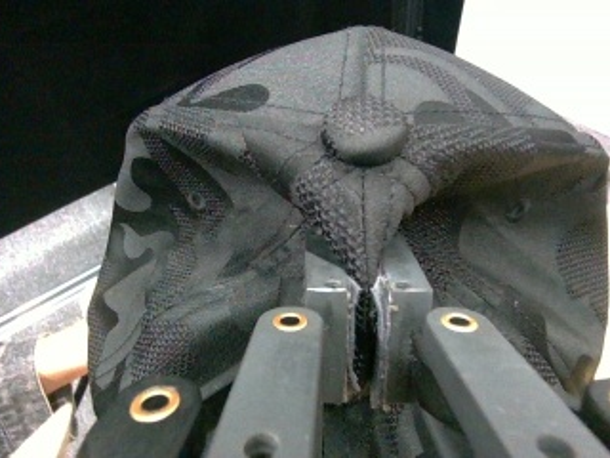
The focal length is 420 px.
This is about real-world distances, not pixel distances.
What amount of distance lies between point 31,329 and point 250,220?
146.2 centimetres

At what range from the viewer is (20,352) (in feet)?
1.152

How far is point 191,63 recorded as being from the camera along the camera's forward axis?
4.519 feet

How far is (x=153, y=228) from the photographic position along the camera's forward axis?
0.153 meters

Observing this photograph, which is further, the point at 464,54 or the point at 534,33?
the point at 464,54

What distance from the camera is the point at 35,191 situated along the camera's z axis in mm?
1421

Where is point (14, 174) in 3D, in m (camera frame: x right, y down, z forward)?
(-0.932, -0.174, 1.340)

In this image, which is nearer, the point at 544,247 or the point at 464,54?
the point at 544,247

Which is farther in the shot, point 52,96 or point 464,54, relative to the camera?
point 464,54

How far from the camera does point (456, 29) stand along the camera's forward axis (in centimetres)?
158.1

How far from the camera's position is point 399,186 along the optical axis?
0.094 metres

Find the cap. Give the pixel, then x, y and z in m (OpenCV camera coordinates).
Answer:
(349, 191), at (0.010, -0.008, 0.094)

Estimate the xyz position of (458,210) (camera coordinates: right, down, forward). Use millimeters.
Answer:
(45, -5, 120)

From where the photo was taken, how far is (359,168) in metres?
0.095

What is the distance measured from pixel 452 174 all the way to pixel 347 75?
0.041 metres

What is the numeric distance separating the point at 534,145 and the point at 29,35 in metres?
1.360

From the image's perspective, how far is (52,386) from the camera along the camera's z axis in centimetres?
36.2
